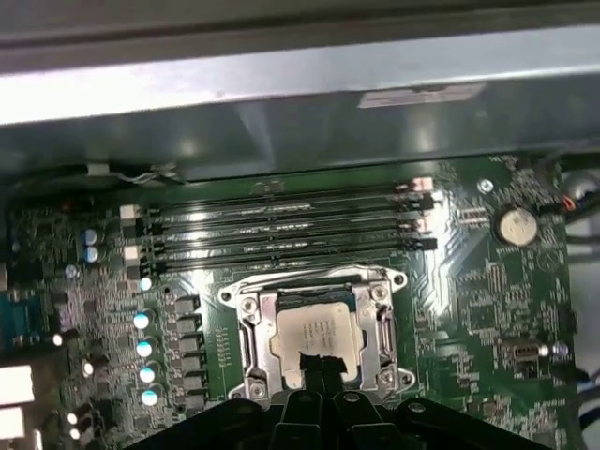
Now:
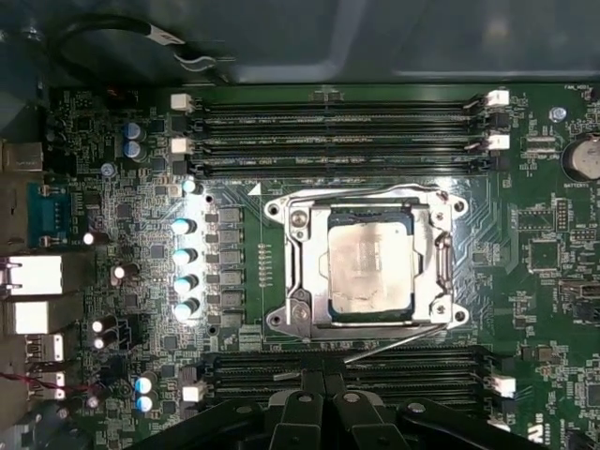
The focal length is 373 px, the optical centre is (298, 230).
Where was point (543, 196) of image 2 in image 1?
[477, 262]
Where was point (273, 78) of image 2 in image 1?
[216, 175]
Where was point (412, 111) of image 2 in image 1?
[347, 195]
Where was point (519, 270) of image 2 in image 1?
[460, 333]
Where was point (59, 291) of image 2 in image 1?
[31, 398]
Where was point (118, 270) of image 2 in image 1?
[87, 366]
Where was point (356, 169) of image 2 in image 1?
[300, 252]
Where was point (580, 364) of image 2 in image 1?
[523, 414]
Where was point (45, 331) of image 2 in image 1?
[22, 434]
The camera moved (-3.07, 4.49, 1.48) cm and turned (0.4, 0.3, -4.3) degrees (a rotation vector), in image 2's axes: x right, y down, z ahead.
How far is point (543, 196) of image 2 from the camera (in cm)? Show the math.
Match in image 1: (477, 262)
Lens distortion: small
With the camera's turn undone = (477, 262) rotated by (-0.4, -0.3, 4.3) degrees = (472, 278)
Disparity in y = 278 - 196 = 82 px
Pixels from centre = 278 - 230 = 48 px
Depth = (focal length * move down - pixels from centre * move ahead) / disparity = (373 * 4.49 - 48 * 1.48) / 82 = (1674.77 - 71.04) / 82 = 1603.73 / 82 = 19.6 cm
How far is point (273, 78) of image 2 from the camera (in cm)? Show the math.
Match in image 1: (216, 175)
Lens distortion: small
With the camera's turn undone = (216, 175) rotated by (-0.4, -0.3, 4.3) degrees = (218, 172)
Disparity in y = 172 - 78 = 94 px
Pixels from centre = 172 - 230 = -58 px
Depth = (focal length * move down - pixels from centre * move ahead) / disparity = (373 * 4.49 - (-58) * 1.48) / 94 = (1674.77 - (-85.84)) / 94 = 1760.61 / 94 = 18.7 cm
